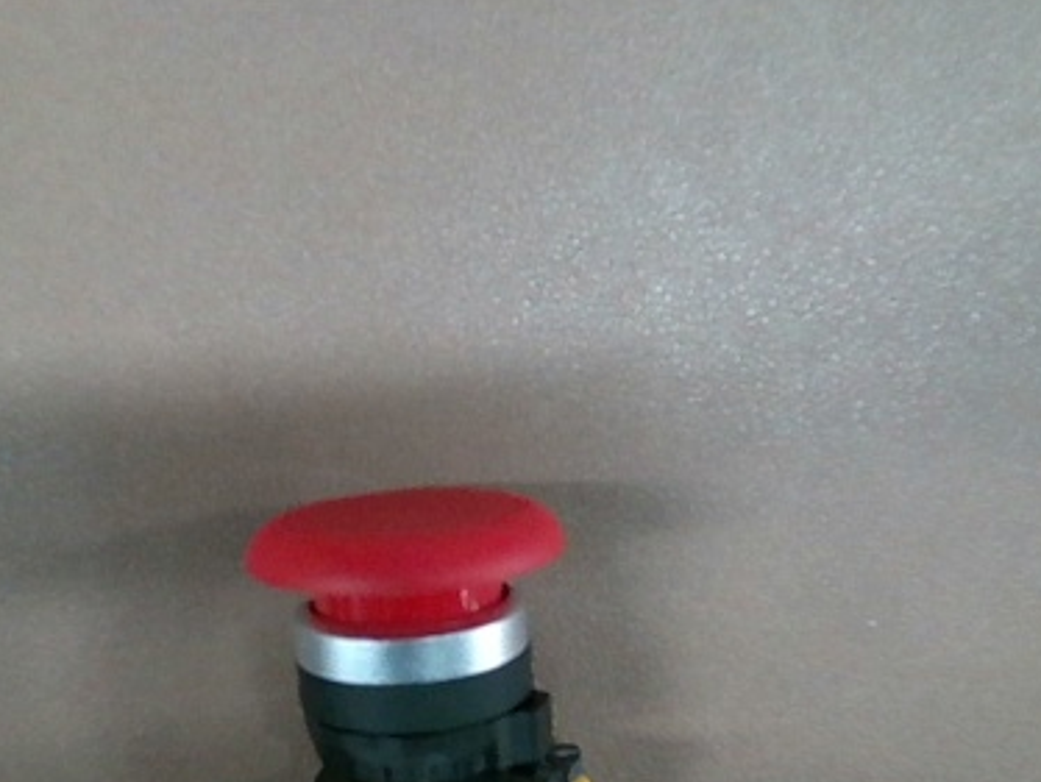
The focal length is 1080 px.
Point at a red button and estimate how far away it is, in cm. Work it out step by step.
Pixel: (391, 563)
Endpoints: (258, 578), (562, 546)
Size in pixels = sqrt((562 - 258)^2 + (578 - 546)^2) = 306 px
Real size ≈ 3.9 cm
Depth = focal length * real size / size in pixels = 1080 * 3.9 / 306 = 13.8 cm
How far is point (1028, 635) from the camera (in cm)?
15.6
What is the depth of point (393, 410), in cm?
15.2
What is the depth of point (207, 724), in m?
0.159
